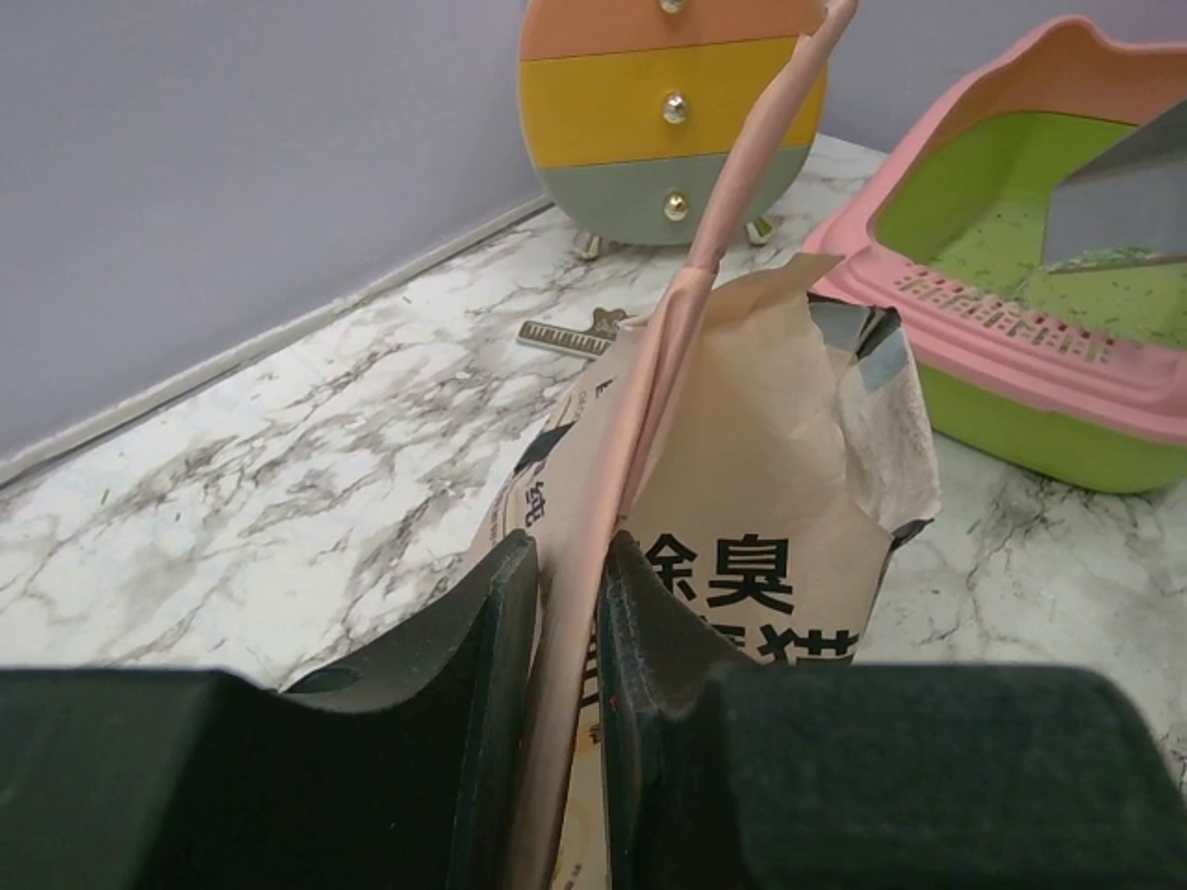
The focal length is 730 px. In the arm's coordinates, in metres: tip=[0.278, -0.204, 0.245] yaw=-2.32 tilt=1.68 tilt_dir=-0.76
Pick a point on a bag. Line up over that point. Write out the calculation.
Bag: pixel (748, 431)
Spot straight below the gripper: (629, 884)
Offset right in the image ~ 0.044 m
Offset up in the image ~ 0.038 m
Image right, in the arm's axes = (cos(yaw), sin(yaw)) = (cos(-2.32), sin(-2.32)) = (-0.681, -0.732)
Image up, in the arm's axes = (-sin(yaw), cos(yaw)) = (0.732, -0.681)
Move = offset right * image right + offset up * image up = 0.044 * (-0.681, -0.732) + 0.038 * (0.732, -0.681) = (-0.002, -0.058) m
Goal = tip + move = (0.278, -0.204) + (-0.002, -0.058) = (0.276, -0.262) m
Length of the move = sqrt((-0.002)**2 + (-0.058)**2) = 0.058 m
Lined up before moving (within 0.02 m)? 0.058 >= 0.02, so no
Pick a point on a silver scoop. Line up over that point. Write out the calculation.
Silver scoop: pixel (1119, 212)
Spot straight below the gripper: (629, 884)
Offset right in the image ~ 0.276 m
Offset up in the image ~ 0.260 m
Image right, in the arm's axes = (cos(yaw), sin(yaw)) = (cos(-2.32), sin(-2.32)) = (-0.681, -0.732)
Image up, in the arm's axes = (-sin(yaw), cos(yaw)) = (0.732, -0.681)
Move = offset right * image right + offset up * image up = 0.276 * (-0.681, -0.732) + 0.260 * (0.732, -0.681) = (0.002, -0.379) m
Goal = tip + move = (0.278, -0.204) + (0.002, -0.379) = (0.280, -0.583) m
Length of the move = sqrt(0.002**2 + (-0.379)**2) = 0.379 m
Lined up before moving (within 0.02 m)? 0.379 >= 0.02, so no
